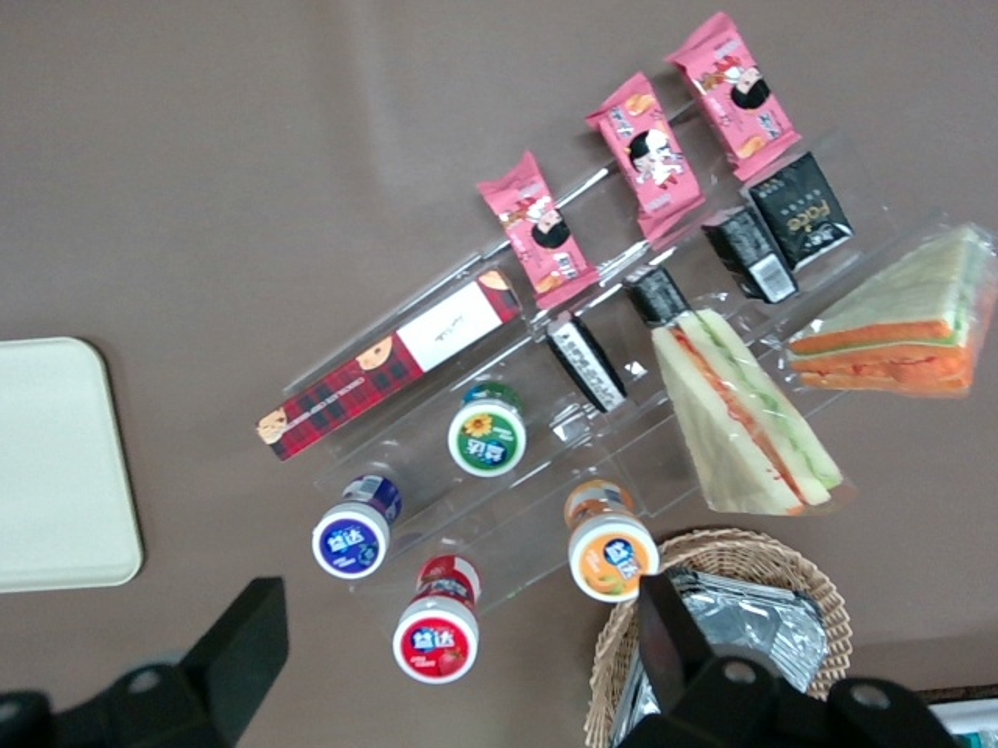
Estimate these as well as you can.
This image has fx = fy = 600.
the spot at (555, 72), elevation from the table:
0 millimeters
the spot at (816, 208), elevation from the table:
120 millimeters
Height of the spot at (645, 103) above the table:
67 millimeters
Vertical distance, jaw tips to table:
440 millimeters
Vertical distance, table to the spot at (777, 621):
84 millimeters
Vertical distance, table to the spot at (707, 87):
67 millimeters
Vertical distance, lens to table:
582 millimeters
